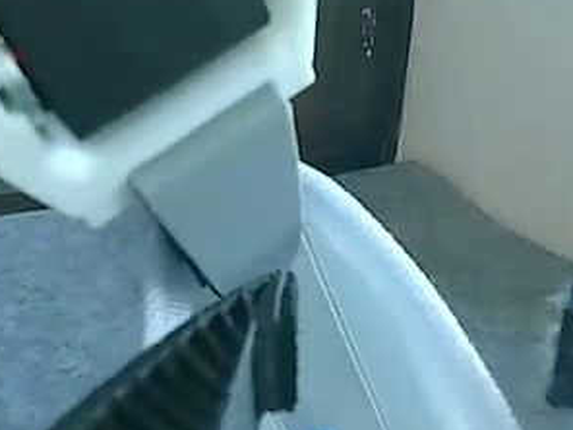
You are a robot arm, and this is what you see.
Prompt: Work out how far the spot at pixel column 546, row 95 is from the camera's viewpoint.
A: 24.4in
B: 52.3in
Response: A

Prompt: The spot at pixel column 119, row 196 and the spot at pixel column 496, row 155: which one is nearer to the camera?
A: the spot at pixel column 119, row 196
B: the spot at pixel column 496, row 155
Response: A

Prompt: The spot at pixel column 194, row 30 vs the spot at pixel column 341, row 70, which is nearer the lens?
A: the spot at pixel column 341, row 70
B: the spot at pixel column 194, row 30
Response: B

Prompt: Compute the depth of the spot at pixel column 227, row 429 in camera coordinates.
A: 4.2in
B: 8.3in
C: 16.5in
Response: A

